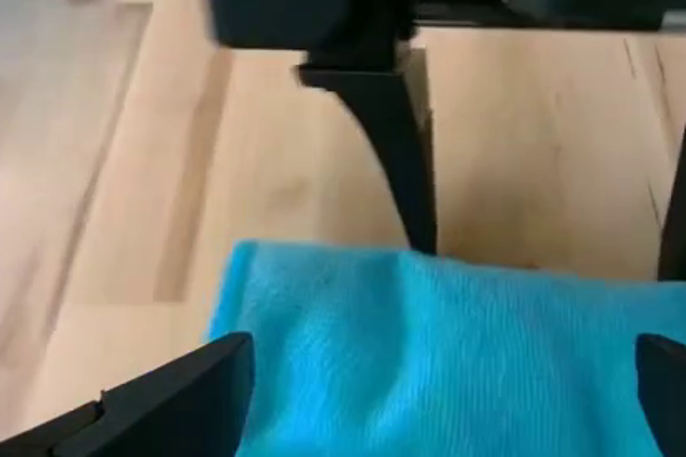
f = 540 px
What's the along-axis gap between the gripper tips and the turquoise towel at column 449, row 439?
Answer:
To be level with the turquoise towel at column 449, row 439, the gripper must still advance 1 cm.
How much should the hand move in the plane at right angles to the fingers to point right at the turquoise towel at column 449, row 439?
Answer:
Lining up the fingers on the turquoise towel at column 449, row 439 means moving them 0 cm right and 3 cm down.
